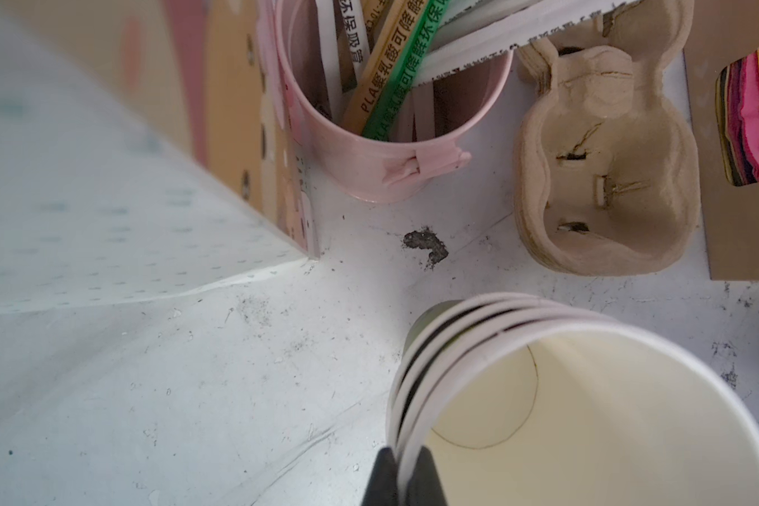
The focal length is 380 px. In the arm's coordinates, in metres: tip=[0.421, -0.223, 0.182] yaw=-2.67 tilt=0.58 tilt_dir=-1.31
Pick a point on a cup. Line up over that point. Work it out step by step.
Cup: pixel (380, 171)
Where the gripper would land: (369, 364)
Offset right in the picture ≈ 0.001 m
Offset up in the picture ≈ 0.097 m
Picture right, in the arm's axes = (cos(yaw), sin(yaw)) = (cos(-2.67), sin(-2.67)) = (-0.891, -0.454)
Picture up, in the arm's axes = (-sin(yaw), cos(yaw)) = (0.454, -0.891)
Move = offset right × picture right + offset up × picture up = 0.001 × (-0.891, -0.454) + 0.097 × (0.454, -0.891) = (0.043, -0.087) m
New position = tip + move = (0.421, -0.223) + (0.043, -0.087) = (0.464, -0.310) m
Distance to move = √(0.043² + (-0.087)²) = 0.097 m
Lined up to begin with (within 0.02 m)? 0.097 ≥ 0.02, so no
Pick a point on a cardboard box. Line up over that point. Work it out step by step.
Cardboard box: pixel (741, 216)
Where the gripper would land: (369, 364)
Offset right in the picture ≈ 0.254 m
Offset up in the picture ≈ 0.091 m
Picture right, in the arm's axes = (cos(yaw), sin(yaw)) = (cos(-2.67), sin(-2.67)) = (-0.891, -0.454)
Picture up, in the arm's axes = (-sin(yaw), cos(yaw)) = (0.454, -0.891)
Move = offset right × picture right + offset up × picture up = 0.254 × (-0.891, -0.454) + 0.091 × (0.454, -0.891) = (-0.185, -0.196) m
New position = tip + move = (0.421, -0.223) + (-0.185, -0.196) = (0.236, -0.419) m
Distance to move = √((-0.185)² + (-0.196)²) = 0.270 m
Lined up to begin with (within 0.02 m)? 0.270 ≥ 0.02, so no
